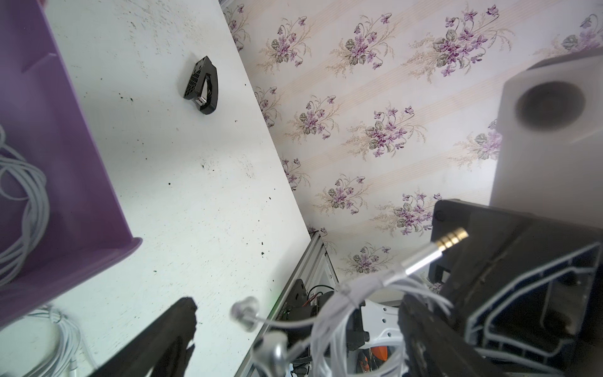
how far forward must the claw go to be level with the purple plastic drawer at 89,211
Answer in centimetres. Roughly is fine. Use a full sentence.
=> In the pointing direction, the distance still to close between the jaws and the purple plastic drawer at 89,211 is 6 centimetres.
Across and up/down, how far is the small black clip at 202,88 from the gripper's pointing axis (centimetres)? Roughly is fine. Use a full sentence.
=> To center the small black clip at 202,88 on the tool axis, the gripper moves 17 centimetres left and 6 centimetres up.
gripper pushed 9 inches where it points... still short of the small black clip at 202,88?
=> yes
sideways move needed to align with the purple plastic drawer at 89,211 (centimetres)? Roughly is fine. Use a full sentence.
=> Taken left-right from the claw, the purple plastic drawer at 89,211 is located 14 centimetres left.
